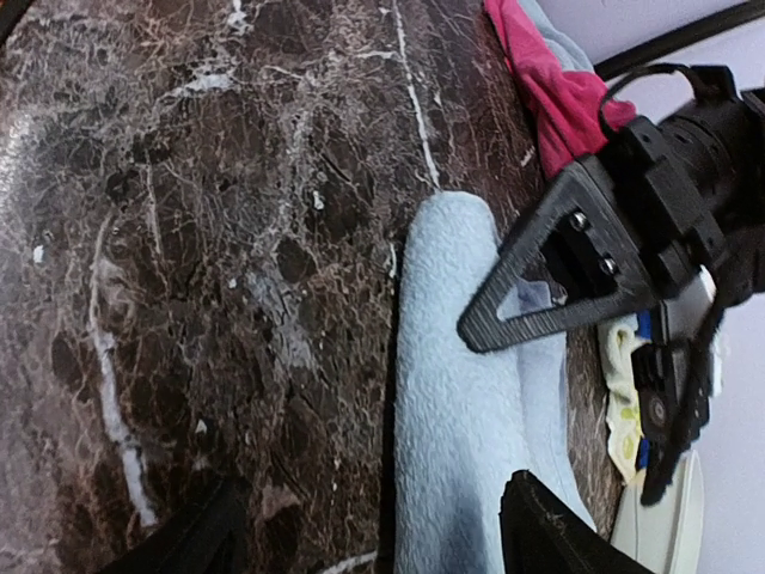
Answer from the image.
Robot, how far forward along the approach axis is the pink towel at [562, 98] from your fingertips? Tell me briefly.
Answer: The pink towel at [562, 98]: 26 cm.
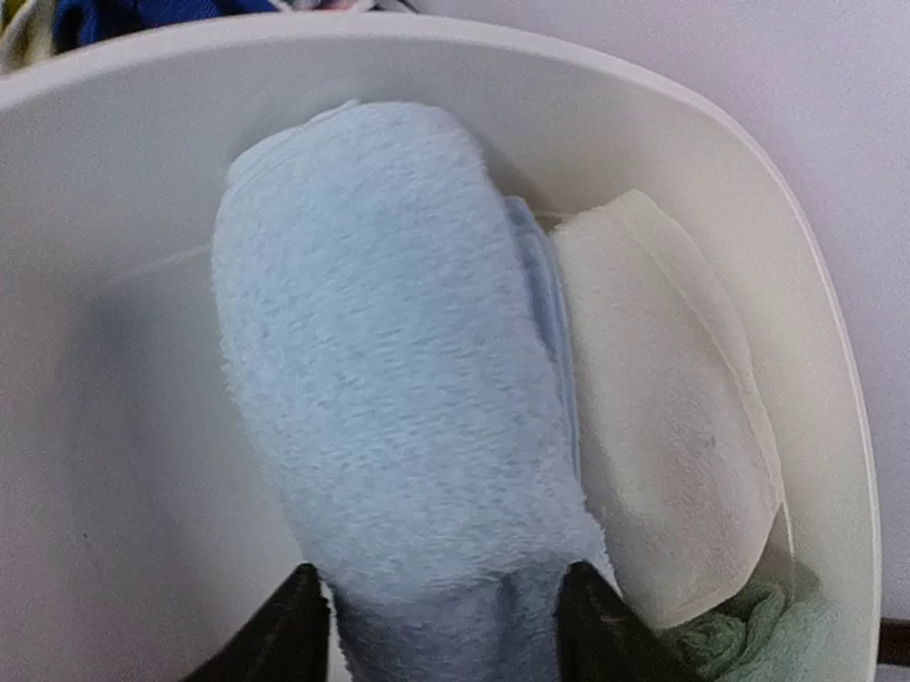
Robot, how far forward along the approach axis is the green towel at [759, 638] from your fingertips? Tell me briefly.
Answer: The green towel at [759, 638]: 1 cm.
